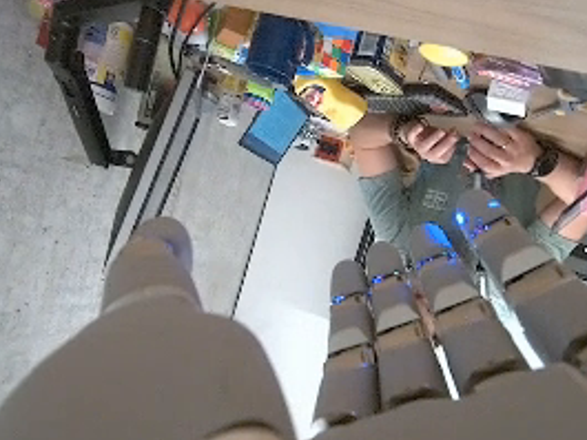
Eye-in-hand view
The spot at pixel (5, 361) sits deeper in the scene than the spot at pixel (543, 60), by 0.8 metres.
Looking through the camera, the spot at pixel (304, 385) is about 2.3 metres away.
The distance between the lens and the spot at pixel (229, 270) is 2.3 metres.
Looking through the camera, the spot at pixel (54, 144) is about 1.3 metres away.
